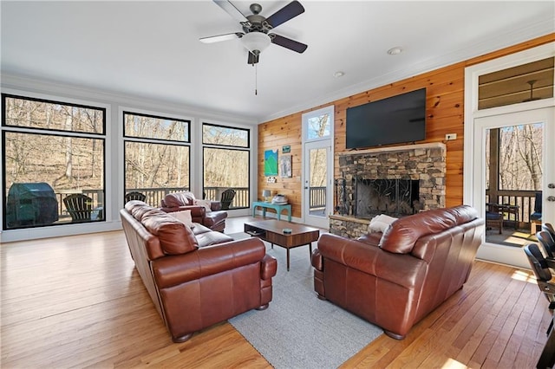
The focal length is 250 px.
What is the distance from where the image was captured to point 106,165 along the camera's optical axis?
5438 mm

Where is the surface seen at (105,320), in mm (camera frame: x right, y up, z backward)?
(-1471, -1159, -2125)

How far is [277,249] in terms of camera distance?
406cm

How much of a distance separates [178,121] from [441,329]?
656cm

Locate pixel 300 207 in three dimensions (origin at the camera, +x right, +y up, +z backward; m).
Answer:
(0.59, -0.59, -6.41)

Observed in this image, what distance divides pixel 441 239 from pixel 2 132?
6.85 metres

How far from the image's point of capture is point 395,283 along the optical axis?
1762 mm

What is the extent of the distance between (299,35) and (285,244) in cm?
271

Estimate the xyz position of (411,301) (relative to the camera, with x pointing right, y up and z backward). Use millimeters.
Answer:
(927, -813, -1722)

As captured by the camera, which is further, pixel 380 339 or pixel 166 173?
pixel 166 173

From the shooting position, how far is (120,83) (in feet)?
16.0

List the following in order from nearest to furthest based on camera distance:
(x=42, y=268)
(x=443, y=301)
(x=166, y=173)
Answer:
(x=443, y=301) < (x=42, y=268) < (x=166, y=173)

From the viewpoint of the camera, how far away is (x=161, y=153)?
623cm

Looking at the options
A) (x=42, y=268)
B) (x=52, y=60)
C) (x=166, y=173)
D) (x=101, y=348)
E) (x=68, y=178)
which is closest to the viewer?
(x=101, y=348)

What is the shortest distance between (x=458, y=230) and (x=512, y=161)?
229cm

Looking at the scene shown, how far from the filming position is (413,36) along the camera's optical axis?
3.27 metres

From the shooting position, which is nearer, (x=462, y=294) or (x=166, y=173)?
(x=462, y=294)

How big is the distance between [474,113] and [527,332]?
2.84 metres

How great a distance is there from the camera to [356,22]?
9.74 feet

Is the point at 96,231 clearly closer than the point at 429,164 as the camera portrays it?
No

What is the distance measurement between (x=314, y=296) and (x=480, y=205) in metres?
2.87

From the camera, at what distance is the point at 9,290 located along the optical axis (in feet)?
8.71

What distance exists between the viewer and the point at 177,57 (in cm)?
383
